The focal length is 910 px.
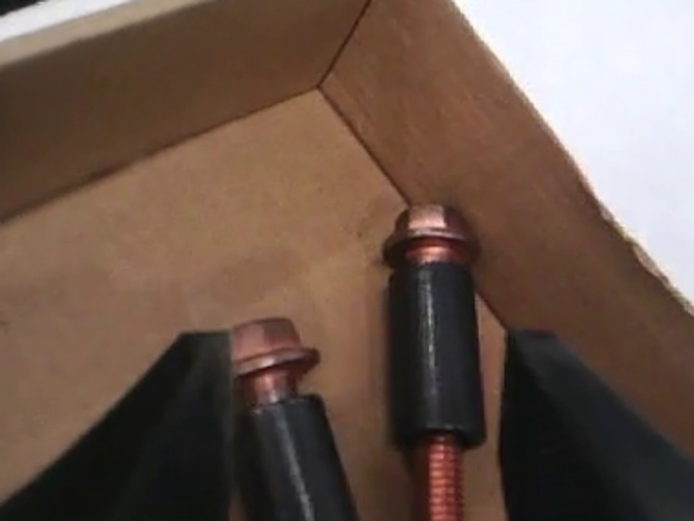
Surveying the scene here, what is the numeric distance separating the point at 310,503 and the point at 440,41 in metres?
0.087

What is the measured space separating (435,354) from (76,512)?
99 mm

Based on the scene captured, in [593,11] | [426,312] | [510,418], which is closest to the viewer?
[510,418]

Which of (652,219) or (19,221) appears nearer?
(19,221)

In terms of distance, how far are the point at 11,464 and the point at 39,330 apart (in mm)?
23

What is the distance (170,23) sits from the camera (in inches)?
5.81

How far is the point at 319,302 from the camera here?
0.621ft

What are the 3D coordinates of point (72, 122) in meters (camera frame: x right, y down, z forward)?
(-0.046, -0.023, 0.153)

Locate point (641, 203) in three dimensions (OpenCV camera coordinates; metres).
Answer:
(0.080, -0.015, 0.245)

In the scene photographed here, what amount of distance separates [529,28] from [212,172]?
0.379ft

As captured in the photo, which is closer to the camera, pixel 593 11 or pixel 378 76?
pixel 378 76

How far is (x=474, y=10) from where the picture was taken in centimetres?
25.3

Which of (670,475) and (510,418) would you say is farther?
(510,418)

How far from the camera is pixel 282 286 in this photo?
188mm

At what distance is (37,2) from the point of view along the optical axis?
0.197m

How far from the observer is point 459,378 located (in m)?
0.171

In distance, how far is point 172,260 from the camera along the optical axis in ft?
0.591

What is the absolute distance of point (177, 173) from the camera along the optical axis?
189 millimetres

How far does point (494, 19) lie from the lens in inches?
10.00

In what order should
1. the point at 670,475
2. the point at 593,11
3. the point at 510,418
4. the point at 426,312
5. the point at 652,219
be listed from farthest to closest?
the point at 593,11, the point at 652,219, the point at 426,312, the point at 510,418, the point at 670,475

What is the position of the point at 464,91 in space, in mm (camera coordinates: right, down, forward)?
(23, -33, 174)

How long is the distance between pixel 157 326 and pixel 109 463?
89 millimetres
